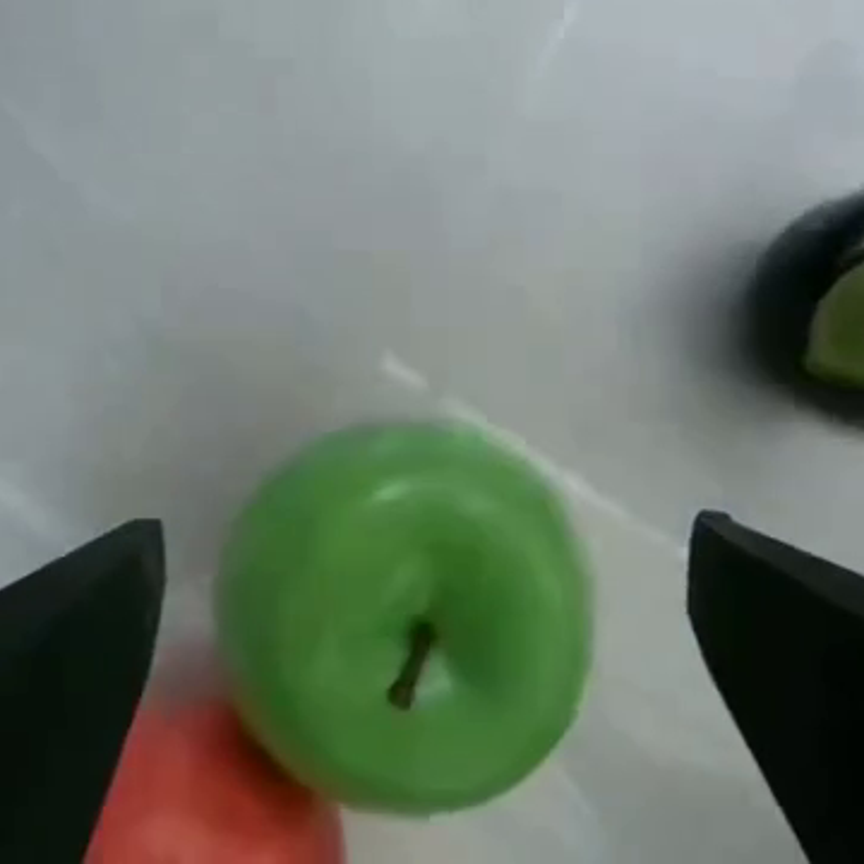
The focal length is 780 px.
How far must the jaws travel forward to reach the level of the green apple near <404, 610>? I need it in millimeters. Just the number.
26
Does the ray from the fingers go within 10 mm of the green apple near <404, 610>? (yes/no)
no
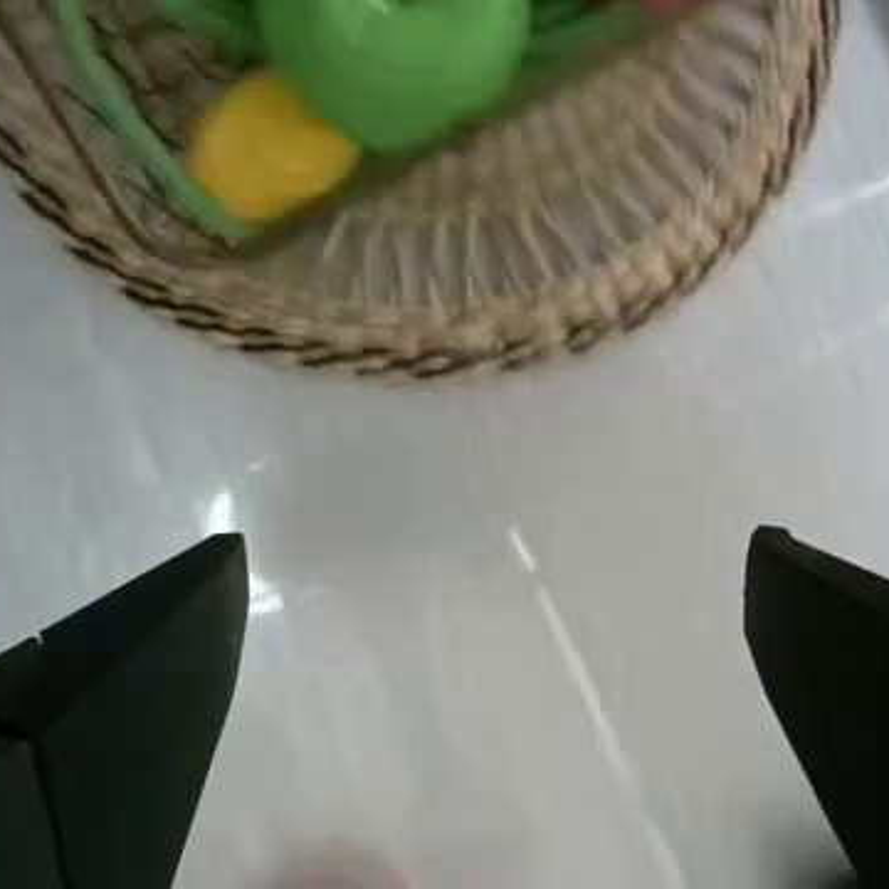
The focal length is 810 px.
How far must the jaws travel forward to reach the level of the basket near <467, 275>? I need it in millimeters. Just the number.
225
